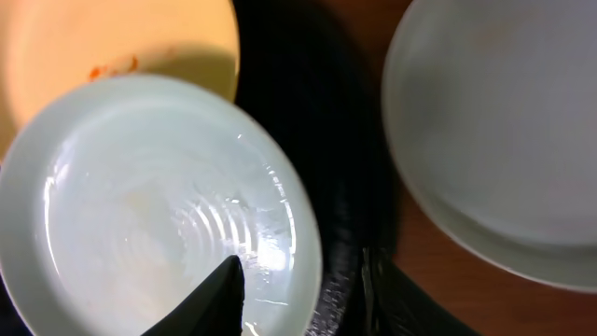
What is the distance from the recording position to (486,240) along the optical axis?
0.527ft

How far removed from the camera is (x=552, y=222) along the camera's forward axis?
0.157m

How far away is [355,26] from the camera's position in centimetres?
17.9

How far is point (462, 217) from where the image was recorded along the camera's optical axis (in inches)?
6.44

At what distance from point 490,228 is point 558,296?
4.7cm

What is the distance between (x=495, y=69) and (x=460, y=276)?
115 mm

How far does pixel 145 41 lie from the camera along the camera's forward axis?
198 mm

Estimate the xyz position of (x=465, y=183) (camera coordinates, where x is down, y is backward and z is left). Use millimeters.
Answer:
(9, -165, -93)

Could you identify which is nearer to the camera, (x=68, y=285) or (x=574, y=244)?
(x=574, y=244)

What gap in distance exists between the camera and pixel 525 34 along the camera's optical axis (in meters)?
0.163

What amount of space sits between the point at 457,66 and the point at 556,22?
54mm

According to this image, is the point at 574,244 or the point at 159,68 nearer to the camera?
the point at 574,244

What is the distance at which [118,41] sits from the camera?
0.202 m

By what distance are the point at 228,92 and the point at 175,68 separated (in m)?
0.042

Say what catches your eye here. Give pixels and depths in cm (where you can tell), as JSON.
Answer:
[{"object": "mint plate", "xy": [141, 205]}, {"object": "yellow plate", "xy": [113, 47], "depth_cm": 20.2}]

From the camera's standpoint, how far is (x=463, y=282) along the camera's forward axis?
164mm

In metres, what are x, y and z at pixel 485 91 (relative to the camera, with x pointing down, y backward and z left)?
(-0.041, -0.165, -0.104)
